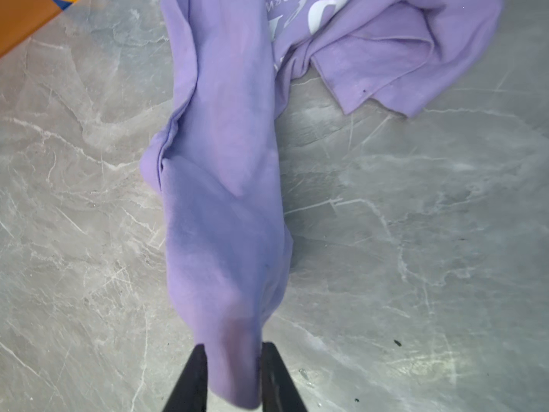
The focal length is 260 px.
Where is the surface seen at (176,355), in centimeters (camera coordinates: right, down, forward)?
(-8.6, 12.2, 21.2)

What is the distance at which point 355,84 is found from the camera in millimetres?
220

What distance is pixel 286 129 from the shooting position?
23.8 cm

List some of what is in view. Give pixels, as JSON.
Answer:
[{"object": "cloth", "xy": [224, 185]}]

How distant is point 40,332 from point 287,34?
37.4 centimetres

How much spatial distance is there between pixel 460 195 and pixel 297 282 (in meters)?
0.124

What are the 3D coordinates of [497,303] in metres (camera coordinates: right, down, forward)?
(0.133, 0.056, 0.181)

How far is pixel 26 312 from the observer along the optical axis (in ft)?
0.842

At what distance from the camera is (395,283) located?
0.194m

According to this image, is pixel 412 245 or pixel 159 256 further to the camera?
pixel 159 256

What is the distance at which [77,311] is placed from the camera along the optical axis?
0.242 meters

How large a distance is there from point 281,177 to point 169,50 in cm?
20.8

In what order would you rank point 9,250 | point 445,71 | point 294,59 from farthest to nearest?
point 9,250 > point 294,59 > point 445,71

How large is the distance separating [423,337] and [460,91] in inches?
6.51

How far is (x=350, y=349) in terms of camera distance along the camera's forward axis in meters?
0.190

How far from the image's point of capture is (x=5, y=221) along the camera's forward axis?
0.296m

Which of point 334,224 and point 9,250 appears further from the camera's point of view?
point 9,250

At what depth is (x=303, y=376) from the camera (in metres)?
0.191
